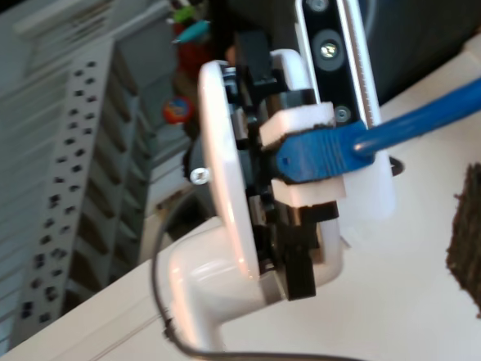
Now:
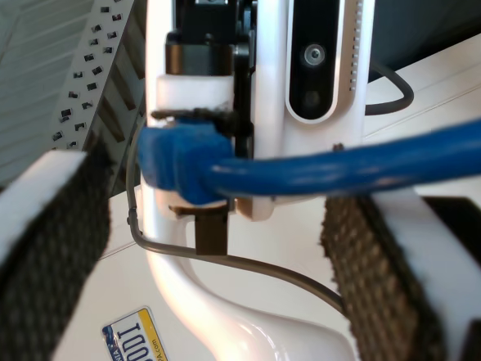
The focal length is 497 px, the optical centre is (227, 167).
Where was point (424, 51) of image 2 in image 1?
[393, 91]
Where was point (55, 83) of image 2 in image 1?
[38, 171]
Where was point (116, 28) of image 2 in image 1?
[92, 108]
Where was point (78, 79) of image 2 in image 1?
[61, 164]
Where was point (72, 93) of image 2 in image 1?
[57, 178]
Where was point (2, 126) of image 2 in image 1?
out of view
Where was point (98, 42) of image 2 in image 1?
[76, 124]
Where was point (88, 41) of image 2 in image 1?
[66, 125]
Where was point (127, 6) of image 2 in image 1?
[100, 86]
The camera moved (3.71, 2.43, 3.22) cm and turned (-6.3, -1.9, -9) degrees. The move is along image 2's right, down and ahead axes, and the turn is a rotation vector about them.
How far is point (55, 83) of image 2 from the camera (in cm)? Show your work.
Match in image 1: (38, 171)
Lens distortion: small
With the camera's turn undone = (38, 171) rotated by (6.3, 1.9, 9) degrees = (61, 88)
Disparity in x = 61 - 55 = 6 px, too small to triangulate
Estimated depth ~ 342.4 cm
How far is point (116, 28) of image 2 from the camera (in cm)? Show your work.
Match in image 1: (92, 108)
Lens distortion: small
With the camera's turn undone = (92, 108) rotated by (6.3, 1.9, 9) degrees = (122, 33)
Disparity in x = 122 - 116 = 6 px, too small to triangulate
Estimated depth ~ 350.2 cm
